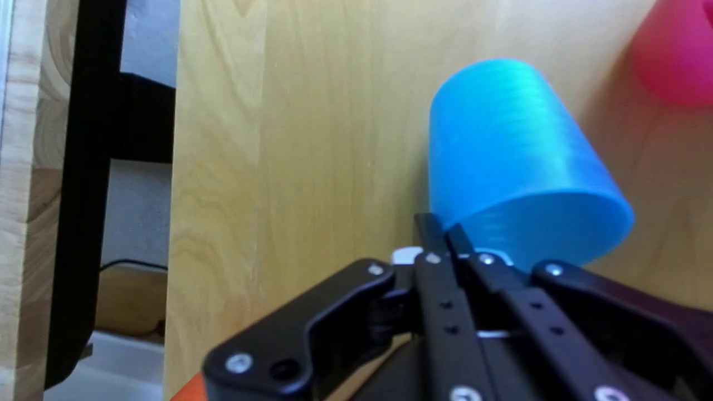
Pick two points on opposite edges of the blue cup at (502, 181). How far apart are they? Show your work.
Real size: about 6.3 cm
Opposite edges: (440, 223), (580, 130)
Size in the image = sqrt((580 - 440)^2 + (223 - 130)^2) = 168 px
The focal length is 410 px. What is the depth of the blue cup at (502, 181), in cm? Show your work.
Distance = focal length * real size / size in the image = 410 * 6.3 / 168 = 15.4 cm
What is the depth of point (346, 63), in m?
0.247
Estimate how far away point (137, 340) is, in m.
1.255
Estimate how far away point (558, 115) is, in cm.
15.8
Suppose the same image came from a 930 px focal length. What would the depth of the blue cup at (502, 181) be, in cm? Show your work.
Distance = focal length * real size / size in the image = 930 * 6.3 / 168 = 34.9 cm
